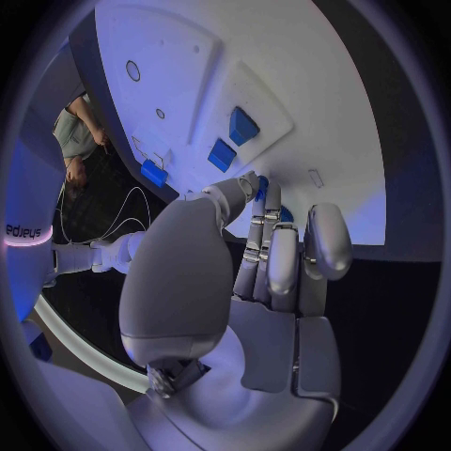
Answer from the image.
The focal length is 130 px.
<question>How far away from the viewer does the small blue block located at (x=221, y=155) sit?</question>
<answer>11.0 cm</answer>
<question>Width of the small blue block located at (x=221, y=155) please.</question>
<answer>2.1 cm</answer>
